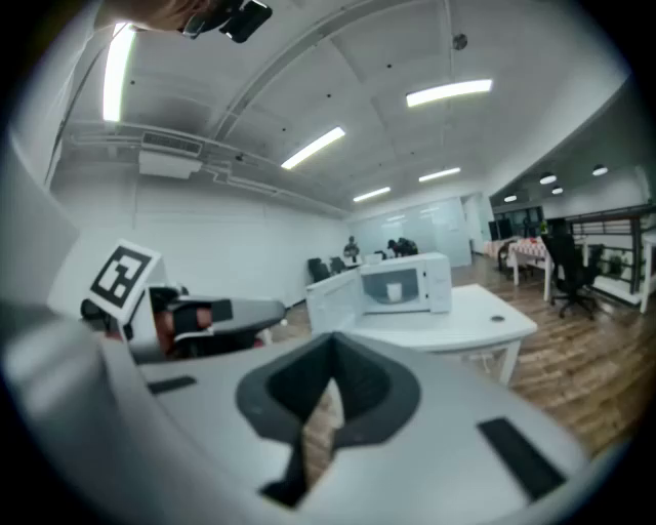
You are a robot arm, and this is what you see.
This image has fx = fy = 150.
So how far away from us is the surface at column 408, row 127 in this picture in cm?

272

Which one is closer up, the surface at column 441, row 183 or the surface at column 328, row 118?

surface at column 328, row 118

depth from camera for the surface at column 469, row 254
Give it in cm.

393

